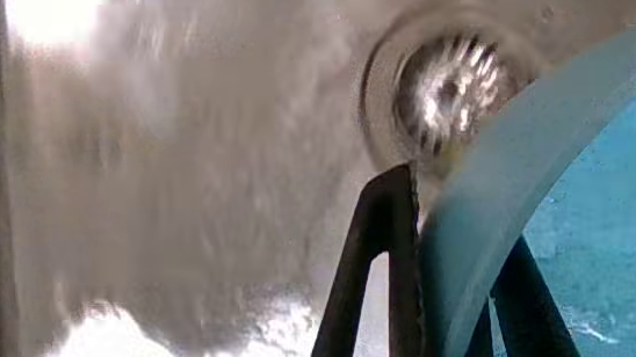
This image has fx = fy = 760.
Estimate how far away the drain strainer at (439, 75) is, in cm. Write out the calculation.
Real span ≈ 9.5 cm
Edges: (371, 146), (495, 19)
Span in the image = √((495 − 371)² + (146 − 19)²) = 177 px
Distance from the camera = focal length × real span / span in the image = 760 × 9.5 / 177 = 40.8 cm
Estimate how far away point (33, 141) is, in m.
0.35
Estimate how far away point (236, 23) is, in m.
0.37
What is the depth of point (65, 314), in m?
0.35
